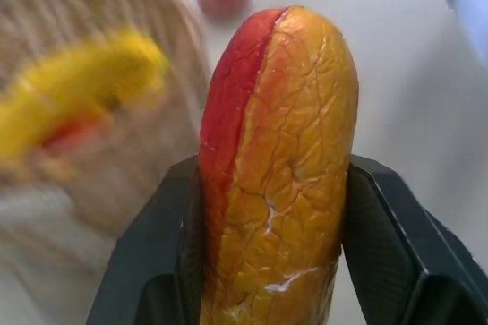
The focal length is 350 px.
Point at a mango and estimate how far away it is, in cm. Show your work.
Position in the image: (275, 173)
Edges: (201, 173), (345, 191)
Size in pixels = √((345 − 201)² + (191 − 173)²) = 145 px
True size ≈ 3.2 cm
Distance = focal length × true size ÷ size in pixels = 350 × 3.2 ÷ 145 = 7.7 cm
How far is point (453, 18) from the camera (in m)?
0.362
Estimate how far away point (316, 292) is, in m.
0.076
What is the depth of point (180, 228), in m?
0.063
